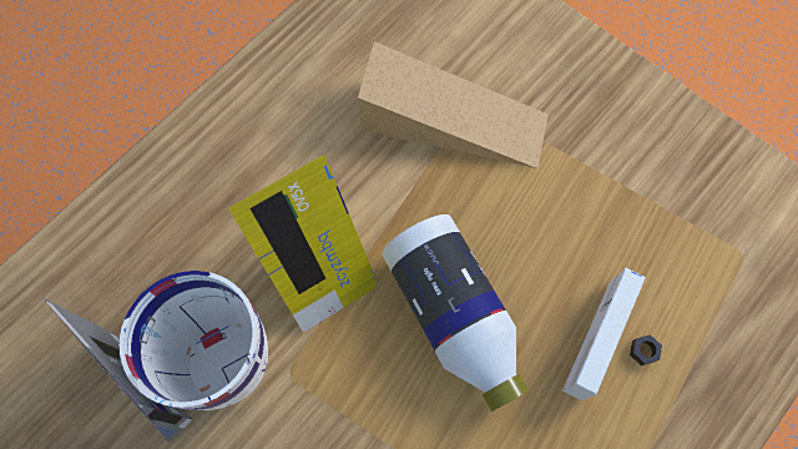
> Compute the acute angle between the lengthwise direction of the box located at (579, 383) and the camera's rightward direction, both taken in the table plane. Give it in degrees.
62 degrees
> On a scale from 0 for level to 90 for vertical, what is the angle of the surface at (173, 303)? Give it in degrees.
86 degrees
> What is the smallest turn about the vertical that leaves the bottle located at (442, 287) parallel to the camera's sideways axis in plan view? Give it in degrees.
62 degrees
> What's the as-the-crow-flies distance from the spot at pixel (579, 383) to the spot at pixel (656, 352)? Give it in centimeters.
8 cm
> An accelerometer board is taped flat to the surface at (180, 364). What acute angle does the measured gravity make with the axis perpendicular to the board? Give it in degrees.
77 degrees
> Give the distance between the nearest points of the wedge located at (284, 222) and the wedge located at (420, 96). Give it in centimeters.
8 cm
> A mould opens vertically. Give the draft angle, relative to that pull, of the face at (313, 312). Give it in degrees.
24 degrees
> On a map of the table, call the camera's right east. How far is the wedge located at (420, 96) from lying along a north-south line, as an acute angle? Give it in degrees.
77 degrees
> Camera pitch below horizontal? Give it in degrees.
71 degrees
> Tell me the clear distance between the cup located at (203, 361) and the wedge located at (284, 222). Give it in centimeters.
2 cm
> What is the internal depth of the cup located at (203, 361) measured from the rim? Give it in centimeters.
10 cm
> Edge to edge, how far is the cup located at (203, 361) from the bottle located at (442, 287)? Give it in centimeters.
10 cm
